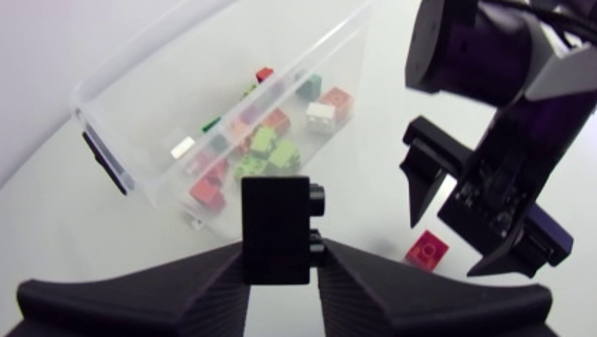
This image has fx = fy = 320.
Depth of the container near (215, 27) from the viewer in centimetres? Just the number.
34.3
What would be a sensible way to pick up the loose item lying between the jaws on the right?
Centre the jaws around its opposite flat sides and close them gently before lifting.
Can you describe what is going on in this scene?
A gripper at the bottom of the view holds a black toy brick over a pale surface. Behind it is a clear plastic bin with colourful toy bricks, and on the right a black robotic arm with open jaws is near a single red brick.
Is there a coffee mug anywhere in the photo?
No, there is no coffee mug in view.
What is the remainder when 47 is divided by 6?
The remainder is 5
